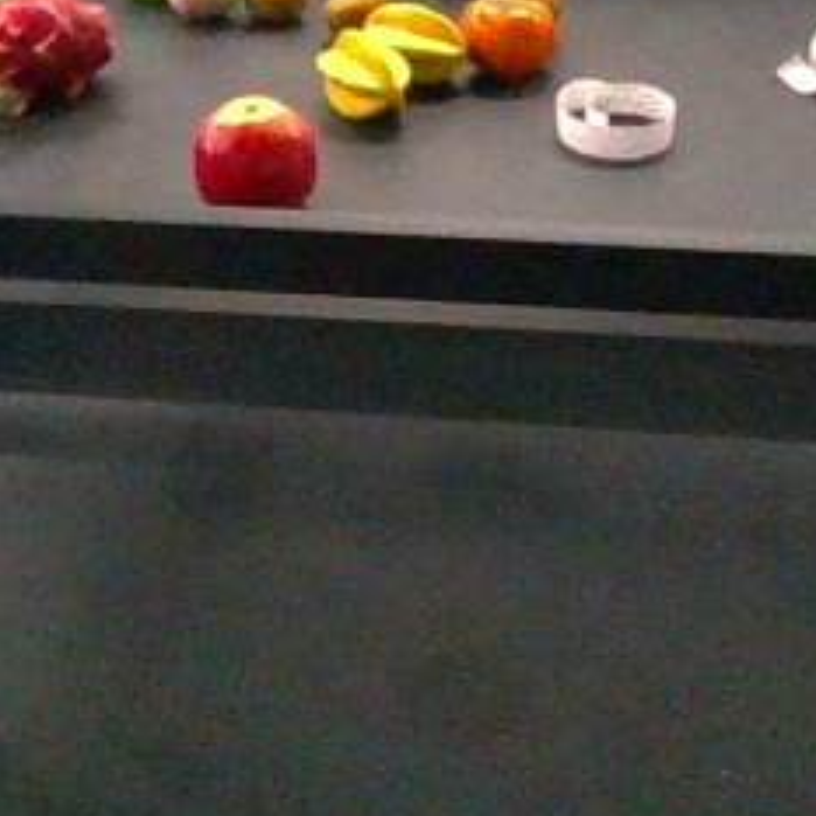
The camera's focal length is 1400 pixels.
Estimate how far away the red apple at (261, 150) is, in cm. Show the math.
True size ≈ 9.2 cm
Opposite edges: (194, 150), (316, 150)
Size in the image = 316 - 194 = 122 px
Distance = focal length × true size / size in the image = 1400 × 9.2 / 122 = 105.6 cm
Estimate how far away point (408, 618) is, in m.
0.71
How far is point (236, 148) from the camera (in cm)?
104.2
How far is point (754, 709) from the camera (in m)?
0.66
